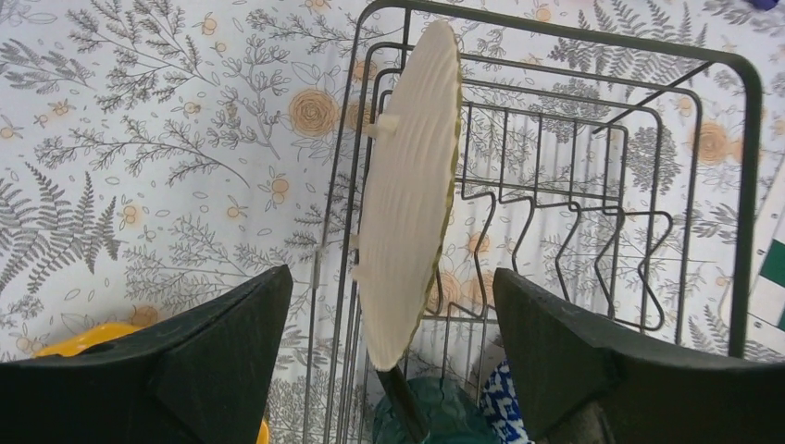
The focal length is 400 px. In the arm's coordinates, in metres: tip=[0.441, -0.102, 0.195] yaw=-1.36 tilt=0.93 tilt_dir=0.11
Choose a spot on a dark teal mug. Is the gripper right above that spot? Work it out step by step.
Dark teal mug: pixel (456, 421)
Where the gripper would land: (384, 273)
Error right in the picture ≈ 0.058 m
Error up in the picture ≈ -0.105 m
Picture right, in the arm's axes = (cos(yaw), sin(yaw)) = (cos(-1.36), sin(-1.36)) = (0.209, -0.978)
Picture up, in the arm's axes = (-sin(yaw), cos(yaw)) = (0.978, 0.209)
Move = error right × picture right + error up × picture up = 0.058 × (0.209, -0.978) + (-0.105) × (0.978, 0.209) = (-0.091, -0.079) m
Goal = tip + move = (0.441, -0.102) + (-0.091, -0.079) = (0.350, -0.181) m
Length of the move = √((-0.091)² + (-0.079)²) = 0.121 m
Lined up (within 0.02 m)? 0.121 ≥ 0.02, so no
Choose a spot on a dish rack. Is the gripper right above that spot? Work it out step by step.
Dish rack: pixel (557, 159)
Where the gripper would land: (384, 273)
Error right in the picture ≈ 0.170 m
Error up in the picture ≈ 0.087 m
Picture right, in the arm's axes = (cos(yaw), sin(yaw)) = (cos(-1.36), sin(-1.36)) = (0.209, -0.978)
Picture up, in the arm's axes = (-sin(yaw), cos(yaw)) = (0.978, 0.209)
Move = error right × picture right + error up × picture up = 0.170 × (0.209, -0.978) + 0.087 × (0.978, 0.209) = (0.121, -0.148) m
Goal = tip + move = (0.441, -0.102) + (0.121, -0.148) = (0.562, -0.250) m
Length of the move = √(0.121² + (-0.148)²) = 0.191 m
Lined up (within 0.02 m)? 0.191 ≥ 0.02, so no
